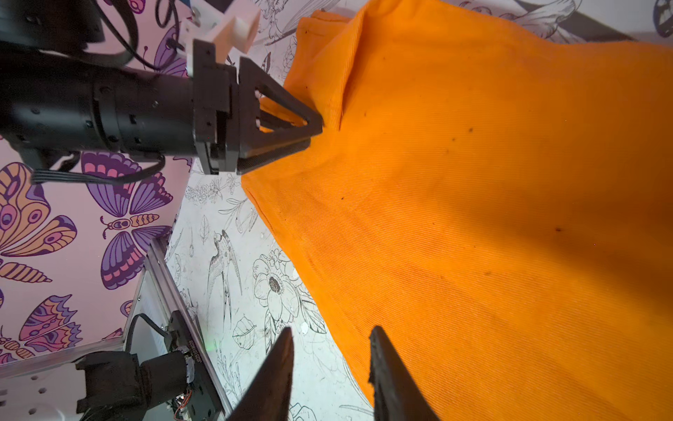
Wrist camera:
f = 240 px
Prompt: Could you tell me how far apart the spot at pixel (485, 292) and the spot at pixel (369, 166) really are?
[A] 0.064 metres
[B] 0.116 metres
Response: B

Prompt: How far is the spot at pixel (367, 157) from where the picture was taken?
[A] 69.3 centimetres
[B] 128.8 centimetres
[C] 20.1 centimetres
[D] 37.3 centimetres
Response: C

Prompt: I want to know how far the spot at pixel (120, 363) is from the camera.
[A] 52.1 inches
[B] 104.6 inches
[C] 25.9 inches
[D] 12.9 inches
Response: D

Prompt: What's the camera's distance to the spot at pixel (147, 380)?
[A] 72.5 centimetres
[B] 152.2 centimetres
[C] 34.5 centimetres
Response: C

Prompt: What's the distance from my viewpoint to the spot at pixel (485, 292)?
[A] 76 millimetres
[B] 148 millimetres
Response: B

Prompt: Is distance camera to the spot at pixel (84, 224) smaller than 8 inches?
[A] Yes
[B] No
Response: B

